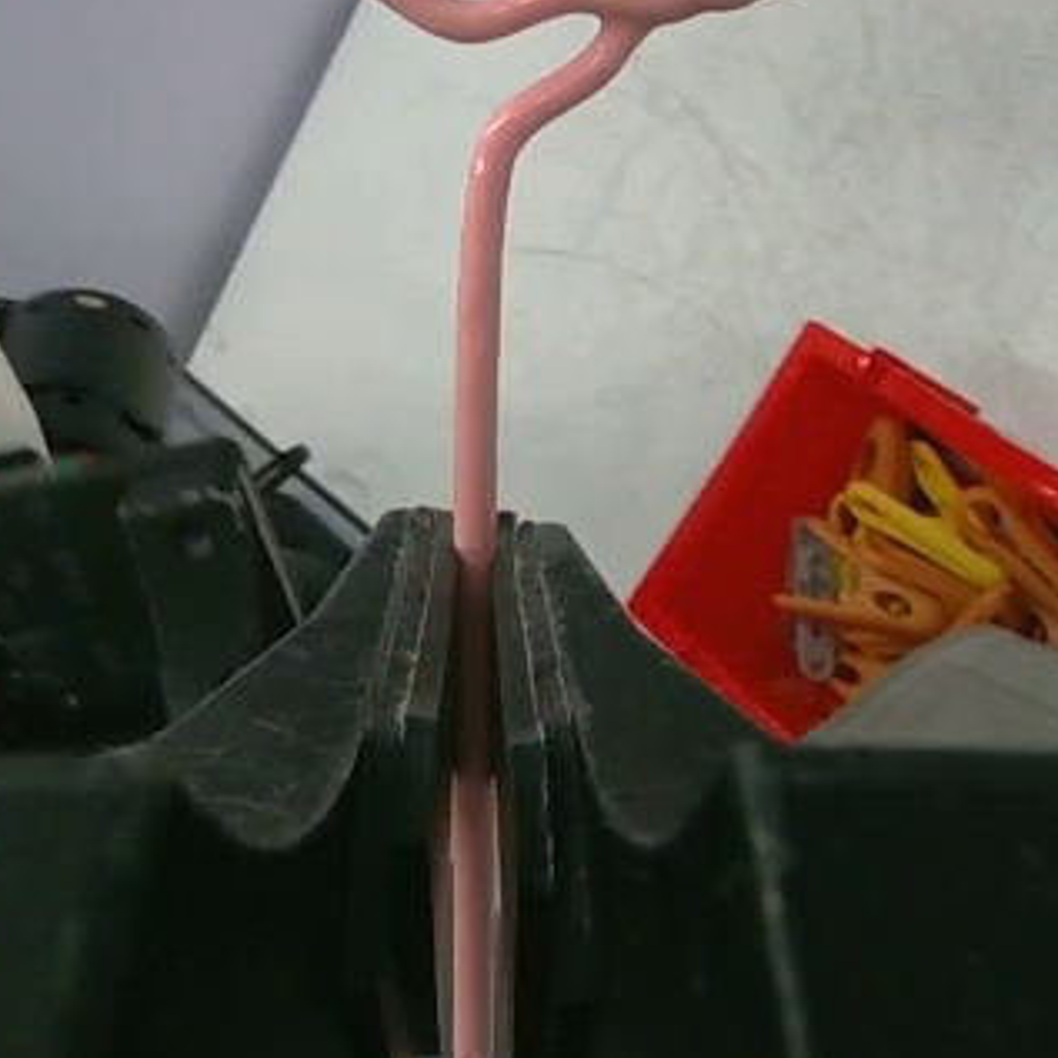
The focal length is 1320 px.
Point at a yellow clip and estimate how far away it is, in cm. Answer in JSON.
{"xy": [869, 505], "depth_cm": 44.2}
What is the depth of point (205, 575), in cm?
24.3
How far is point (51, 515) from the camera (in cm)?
25.0
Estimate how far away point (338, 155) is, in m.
0.83
